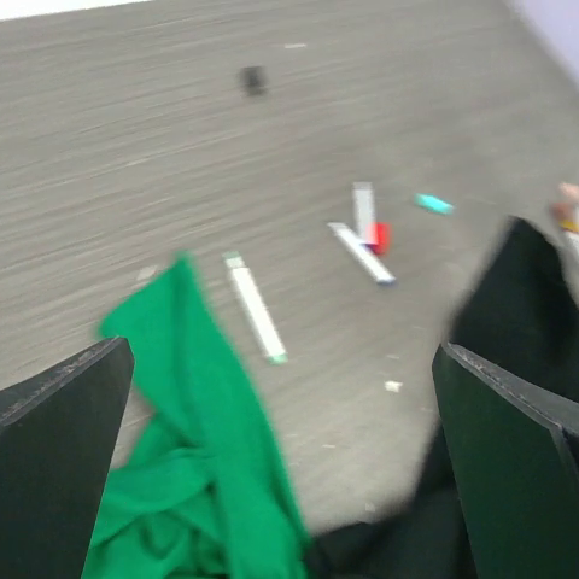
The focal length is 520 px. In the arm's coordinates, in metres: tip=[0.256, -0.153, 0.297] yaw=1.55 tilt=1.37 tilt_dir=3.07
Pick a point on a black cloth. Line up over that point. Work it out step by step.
Black cloth: at (520, 325)
Going straight down, the gripper lands at: (200, 477)
Gap right in the image ≈ 0.303 m
Gap up in the image ≈ 0.158 m
Image right, in the arm's axes = (cos(yaw), sin(yaw)) = (cos(1.55), sin(1.55)) = (0.021, 1.000)
Image up, in the arm's axes = (-sin(yaw), cos(yaw)) = (-1.000, 0.021)
Move = gap right · image right + gap up · image up = 0.303 · (0.021, 1.000) + 0.158 · (-1.000, 0.021) = (-0.152, 0.306) m
New position = tip + move = (0.256, -0.153) + (-0.152, 0.306) = (0.104, 0.153) m
Length of the move = √((-0.152)² + 0.306²) = 0.342 m
Lined up to begin with (within 0.02 m)? 0.342 ≥ 0.02, so no
